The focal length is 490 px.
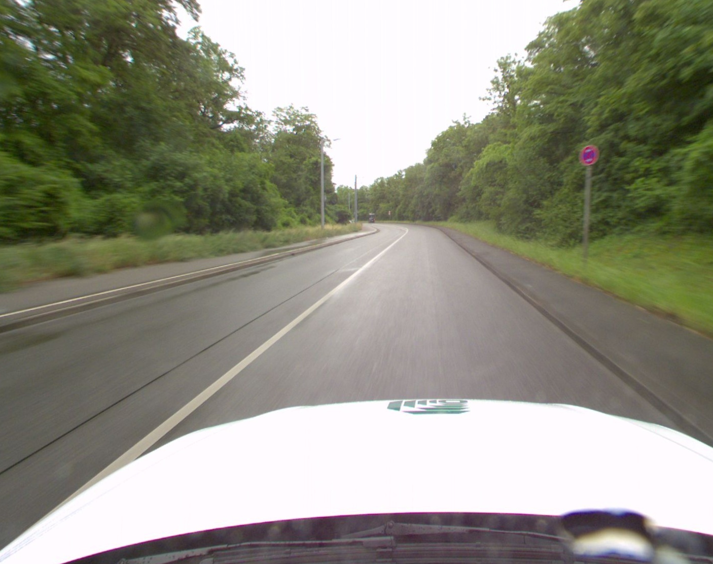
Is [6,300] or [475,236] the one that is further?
[475,236]

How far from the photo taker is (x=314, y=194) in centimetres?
6229

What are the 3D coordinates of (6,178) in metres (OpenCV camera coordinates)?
(-9.91, -3.05, 15.37)

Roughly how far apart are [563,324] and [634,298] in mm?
1734

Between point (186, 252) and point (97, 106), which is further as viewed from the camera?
point (97, 106)

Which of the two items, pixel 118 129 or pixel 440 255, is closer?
pixel 440 255

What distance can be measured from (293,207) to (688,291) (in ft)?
162

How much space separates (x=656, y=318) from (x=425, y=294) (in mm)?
4319

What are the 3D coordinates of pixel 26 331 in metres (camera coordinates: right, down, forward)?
(-4.43, 0.60, 7.58)

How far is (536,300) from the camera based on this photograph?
7898 mm

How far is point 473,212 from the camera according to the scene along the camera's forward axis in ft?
196

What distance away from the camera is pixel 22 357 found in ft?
20.7

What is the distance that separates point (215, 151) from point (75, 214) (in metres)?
14.3

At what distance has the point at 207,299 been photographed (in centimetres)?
1008

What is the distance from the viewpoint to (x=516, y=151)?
2531 cm

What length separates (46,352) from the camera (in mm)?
6509

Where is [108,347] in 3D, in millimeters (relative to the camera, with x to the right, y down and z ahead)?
(-2935, 730, 6600)

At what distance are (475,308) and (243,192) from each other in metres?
25.8

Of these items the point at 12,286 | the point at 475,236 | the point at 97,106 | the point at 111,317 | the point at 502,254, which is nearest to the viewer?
the point at 111,317

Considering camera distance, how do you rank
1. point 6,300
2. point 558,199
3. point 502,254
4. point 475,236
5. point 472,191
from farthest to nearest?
point 472,191
point 475,236
point 558,199
point 502,254
point 6,300

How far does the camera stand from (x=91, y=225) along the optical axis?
68.6 ft

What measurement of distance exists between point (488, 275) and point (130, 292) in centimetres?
783

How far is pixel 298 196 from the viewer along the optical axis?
6297cm
